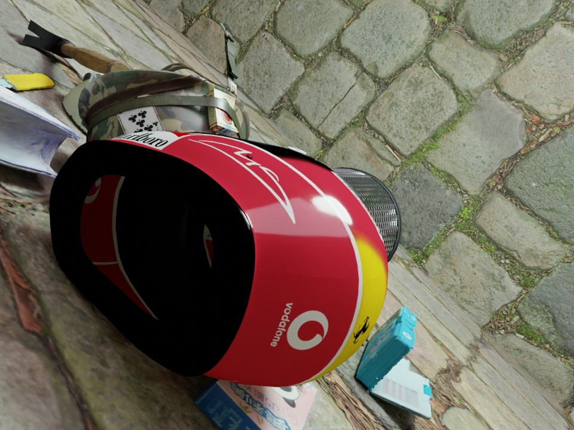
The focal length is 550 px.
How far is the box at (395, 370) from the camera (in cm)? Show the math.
Opposite edges: (404, 306), (428, 419)
Physical size parallel to the image plane ≈ 18.2 cm
Apparent size = √((428 - 404)² + (419 - 306)²) = 116 px
Depth = focal length · physical size / apparent size = 550 · 18.2 / 116 = 86.3 cm
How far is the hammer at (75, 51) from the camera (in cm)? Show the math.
Opposite edges: (28, 23), (128, 69)
Physical size parallel to the image plane ≈ 17.1 cm
Apparent size = √((128 - 28)² + (69 - 23)²) = 110 px
Depth = focal length · physical size / apparent size = 550 · 17.1 / 110 = 85.5 cm
